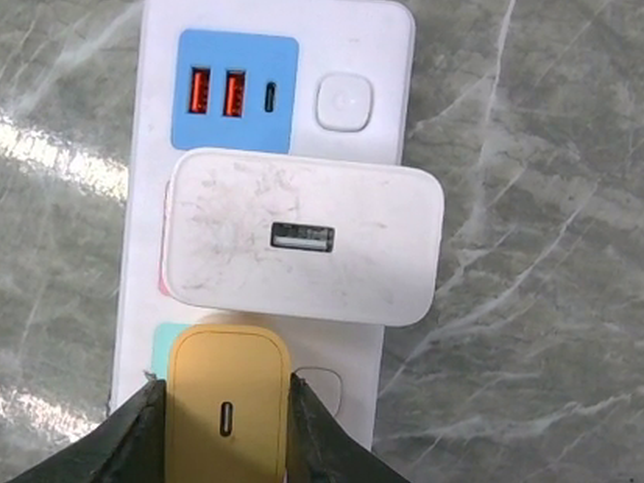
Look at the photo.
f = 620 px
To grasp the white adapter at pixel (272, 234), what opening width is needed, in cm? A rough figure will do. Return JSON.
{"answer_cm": 3}
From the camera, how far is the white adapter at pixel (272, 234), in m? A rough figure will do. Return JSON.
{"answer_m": 0.12}
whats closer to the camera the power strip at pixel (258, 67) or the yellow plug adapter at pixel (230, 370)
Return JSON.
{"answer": "yellow plug adapter"}
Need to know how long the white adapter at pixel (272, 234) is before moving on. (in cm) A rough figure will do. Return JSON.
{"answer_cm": 5}
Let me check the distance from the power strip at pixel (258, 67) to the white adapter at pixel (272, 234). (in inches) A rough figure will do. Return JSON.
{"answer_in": 3}
